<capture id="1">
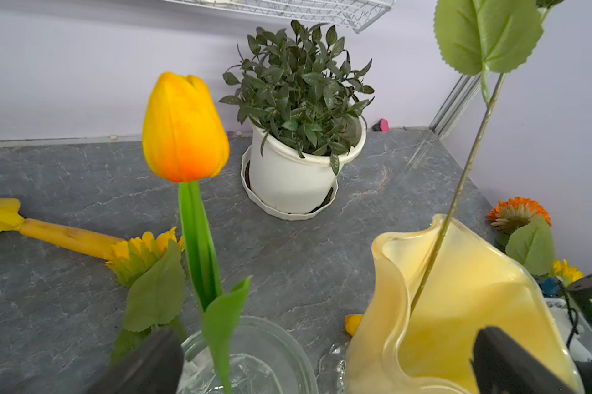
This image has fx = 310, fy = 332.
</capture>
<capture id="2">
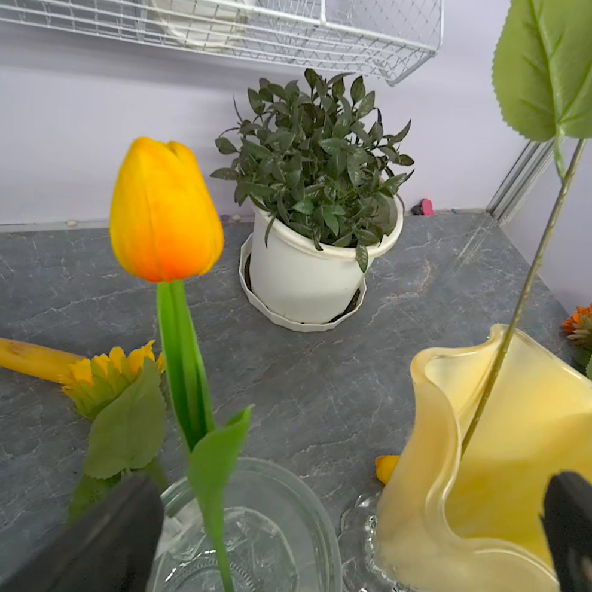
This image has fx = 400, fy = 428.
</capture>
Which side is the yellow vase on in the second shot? Right
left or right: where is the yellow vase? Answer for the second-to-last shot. Right
